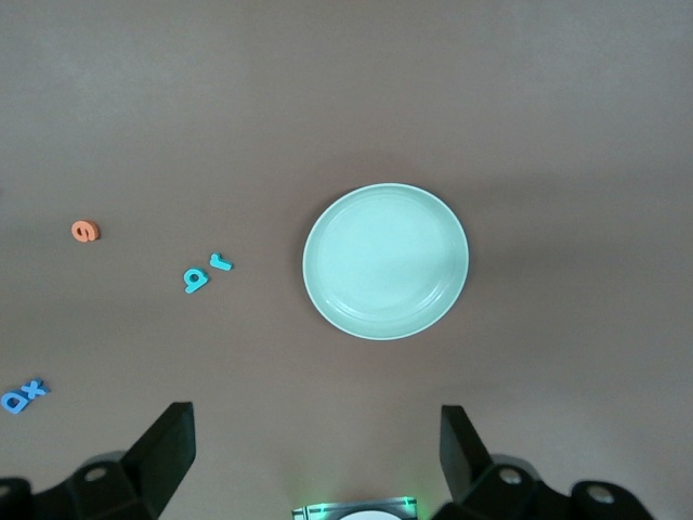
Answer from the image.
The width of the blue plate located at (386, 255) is 0.20 metres.
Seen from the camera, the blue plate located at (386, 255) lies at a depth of 0.52 metres.
